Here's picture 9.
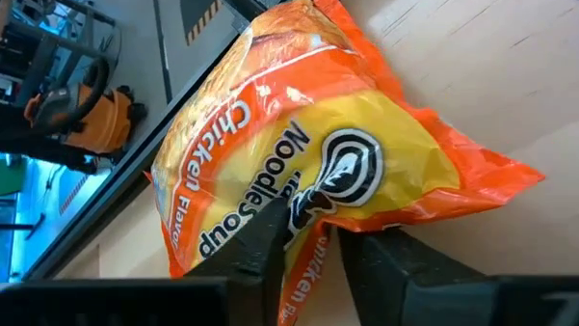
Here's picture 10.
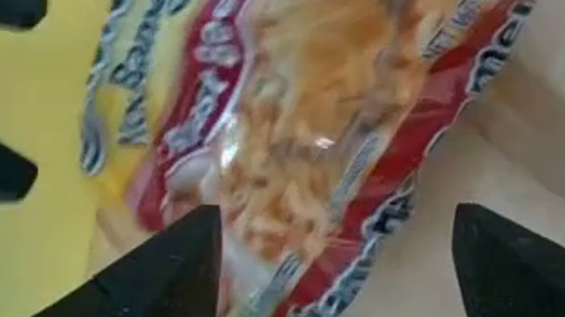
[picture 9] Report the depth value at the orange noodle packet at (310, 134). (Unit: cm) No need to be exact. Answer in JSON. {"estimate_cm": 9}
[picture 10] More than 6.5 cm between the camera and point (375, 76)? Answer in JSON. {"estimate": true}
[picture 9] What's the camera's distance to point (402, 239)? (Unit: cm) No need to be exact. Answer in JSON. {"estimate_cm": 8}
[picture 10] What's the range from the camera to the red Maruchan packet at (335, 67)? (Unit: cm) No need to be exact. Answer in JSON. {"estimate_cm": 12}
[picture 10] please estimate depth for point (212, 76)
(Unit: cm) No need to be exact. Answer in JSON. {"estimate_cm": 14}
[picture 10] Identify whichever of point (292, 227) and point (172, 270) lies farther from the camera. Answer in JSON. {"estimate": "point (292, 227)"}
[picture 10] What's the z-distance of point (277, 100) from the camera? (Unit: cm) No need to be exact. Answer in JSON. {"estimate_cm": 13}
